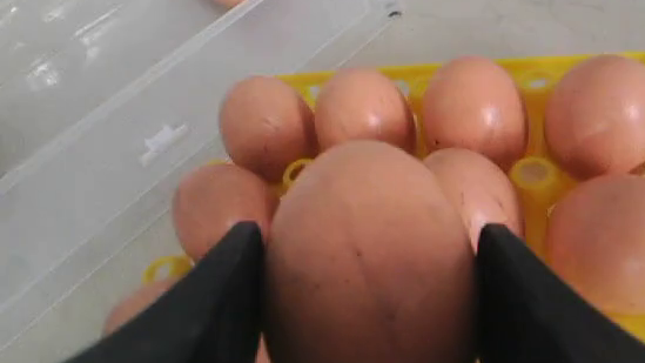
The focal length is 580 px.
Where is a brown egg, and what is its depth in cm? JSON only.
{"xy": [370, 281], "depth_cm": 9.2}
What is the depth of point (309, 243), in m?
0.10
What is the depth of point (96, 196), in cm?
29.2
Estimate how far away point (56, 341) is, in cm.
28.0
